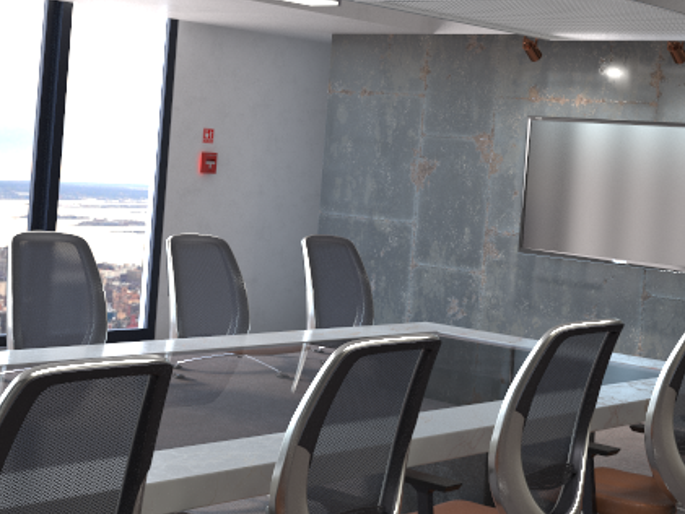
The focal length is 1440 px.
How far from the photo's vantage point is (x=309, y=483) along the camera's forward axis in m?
3.70

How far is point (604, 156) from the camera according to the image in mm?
9593

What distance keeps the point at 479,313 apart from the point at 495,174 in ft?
3.28

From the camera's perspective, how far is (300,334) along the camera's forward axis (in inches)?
266

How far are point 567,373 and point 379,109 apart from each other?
6674 millimetres

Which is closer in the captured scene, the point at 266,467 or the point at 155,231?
the point at 266,467

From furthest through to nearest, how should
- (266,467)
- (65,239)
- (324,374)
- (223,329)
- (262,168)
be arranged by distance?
(262,168), (223,329), (65,239), (266,467), (324,374)

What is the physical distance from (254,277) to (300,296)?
2.04 ft

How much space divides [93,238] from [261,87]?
2.09m

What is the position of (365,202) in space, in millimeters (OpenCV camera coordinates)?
(175, -421, 11093)

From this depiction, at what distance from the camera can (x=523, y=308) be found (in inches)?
401

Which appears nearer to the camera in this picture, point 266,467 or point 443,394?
point 266,467

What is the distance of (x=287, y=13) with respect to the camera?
9.91m

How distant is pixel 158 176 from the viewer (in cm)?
1125

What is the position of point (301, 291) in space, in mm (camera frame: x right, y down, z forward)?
(-355, 299, 12647)

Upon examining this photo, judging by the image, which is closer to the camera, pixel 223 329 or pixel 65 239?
pixel 65 239

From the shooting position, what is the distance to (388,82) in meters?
10.9

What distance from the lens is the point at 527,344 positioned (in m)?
7.02

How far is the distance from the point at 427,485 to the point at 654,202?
5377 millimetres

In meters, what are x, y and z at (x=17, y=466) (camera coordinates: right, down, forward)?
(-0.65, 0.42, 2.95)

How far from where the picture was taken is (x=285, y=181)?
1234cm

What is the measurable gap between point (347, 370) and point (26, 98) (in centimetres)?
728

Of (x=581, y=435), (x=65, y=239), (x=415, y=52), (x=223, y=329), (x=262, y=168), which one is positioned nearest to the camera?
(x=581, y=435)
